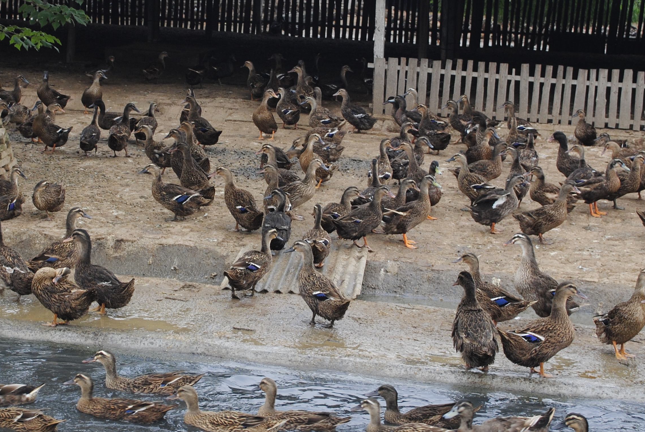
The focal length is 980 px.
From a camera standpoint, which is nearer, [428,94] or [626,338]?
[626,338]

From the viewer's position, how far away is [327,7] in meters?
24.2

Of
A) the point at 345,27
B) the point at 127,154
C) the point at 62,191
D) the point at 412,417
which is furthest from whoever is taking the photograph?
the point at 345,27

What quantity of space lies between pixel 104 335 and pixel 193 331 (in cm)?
84

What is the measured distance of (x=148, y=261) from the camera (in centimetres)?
1094

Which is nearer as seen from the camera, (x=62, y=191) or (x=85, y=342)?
(x=85, y=342)

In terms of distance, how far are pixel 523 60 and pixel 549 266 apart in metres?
12.0

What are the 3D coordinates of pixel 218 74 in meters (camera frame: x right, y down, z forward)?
(-2.30, -3.13, 21.48)

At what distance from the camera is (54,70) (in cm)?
2176

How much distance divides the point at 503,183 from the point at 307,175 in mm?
3368

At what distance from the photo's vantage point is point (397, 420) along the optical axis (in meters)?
7.90

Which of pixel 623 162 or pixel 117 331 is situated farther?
pixel 623 162

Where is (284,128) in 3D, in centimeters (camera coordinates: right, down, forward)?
(-68, -156, 1748)

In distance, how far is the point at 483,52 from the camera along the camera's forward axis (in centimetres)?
2236

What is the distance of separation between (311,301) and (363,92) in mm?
12422

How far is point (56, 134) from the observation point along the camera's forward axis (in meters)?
14.8

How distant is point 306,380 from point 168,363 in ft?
4.13

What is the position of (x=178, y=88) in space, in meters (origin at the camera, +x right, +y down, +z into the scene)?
(-3.11, -2.76, 20.90)

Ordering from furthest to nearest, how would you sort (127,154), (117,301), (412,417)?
1. (127,154)
2. (117,301)
3. (412,417)

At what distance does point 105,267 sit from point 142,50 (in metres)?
14.0

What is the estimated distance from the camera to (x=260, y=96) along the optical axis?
19590 millimetres

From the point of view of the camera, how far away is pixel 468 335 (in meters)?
8.63

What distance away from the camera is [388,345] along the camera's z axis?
9153 mm
